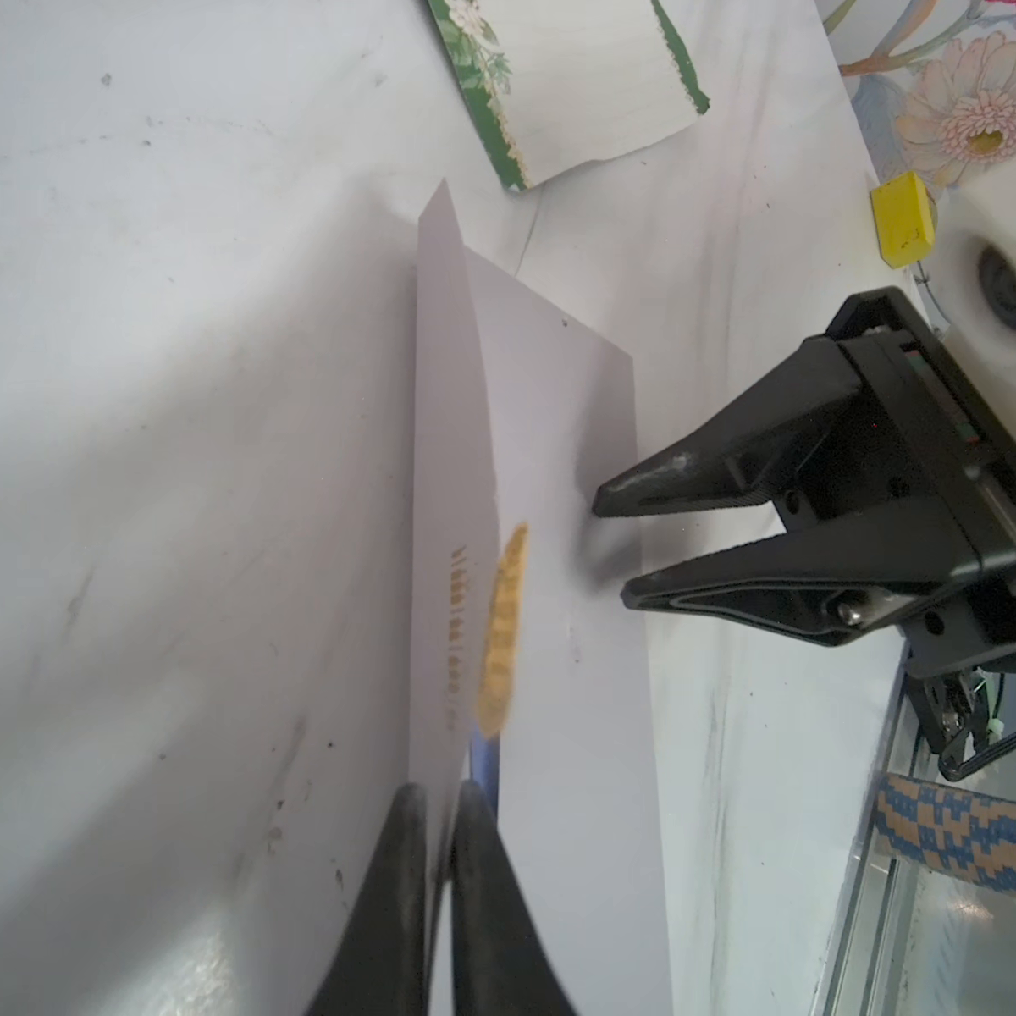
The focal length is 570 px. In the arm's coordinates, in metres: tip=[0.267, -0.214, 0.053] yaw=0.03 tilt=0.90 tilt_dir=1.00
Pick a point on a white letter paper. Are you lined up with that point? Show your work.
White letter paper: pixel (588, 79)
Going straight down, the gripper lands at: (330, 770)
Error right in the picture: about 0.102 m
Error up in the picture: about 0.241 m
Picture right, in the arm's axes = (cos(yaw), sin(yaw)) = (cos(0.03), sin(0.03)) = (1.000, 0.030)
Picture up, in the arm's axes = (-sin(yaw), cos(yaw)) = (-0.030, 1.000)
Move = error right * picture right + error up * picture up = 0.102 * (1.000, 0.030) + 0.241 * (-0.030, 1.000) = (0.095, 0.244) m
New position = tip + move = (0.267, -0.214) + (0.095, 0.244) = (0.362, 0.030) m
Length of the move = sqrt(0.095^2 + 0.244^2) = 0.262 m
Lined up (within 0.02 m)? 0.262 >= 0.02, so no
